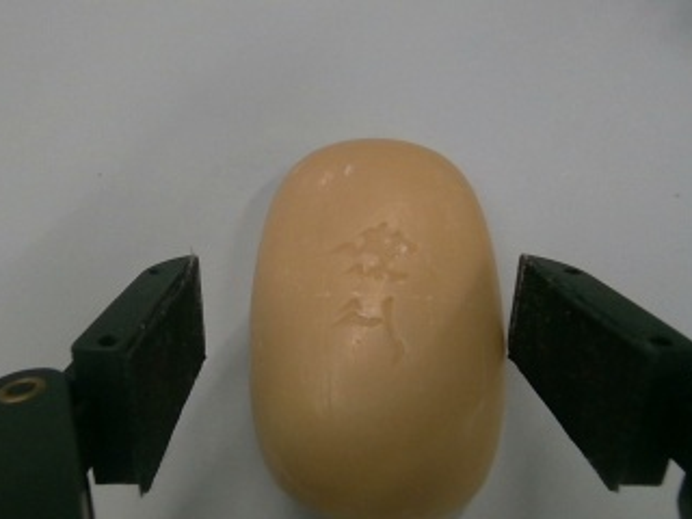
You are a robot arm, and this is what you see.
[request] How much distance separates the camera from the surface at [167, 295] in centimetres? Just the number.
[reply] 8.0
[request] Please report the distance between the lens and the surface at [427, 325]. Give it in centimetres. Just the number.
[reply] 10.3
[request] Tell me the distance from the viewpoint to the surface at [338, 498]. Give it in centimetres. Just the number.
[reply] 9.7
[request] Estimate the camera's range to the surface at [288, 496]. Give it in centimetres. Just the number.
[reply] 10.9
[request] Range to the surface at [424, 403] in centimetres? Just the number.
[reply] 9.8
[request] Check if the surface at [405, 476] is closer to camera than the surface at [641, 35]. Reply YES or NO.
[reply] YES.
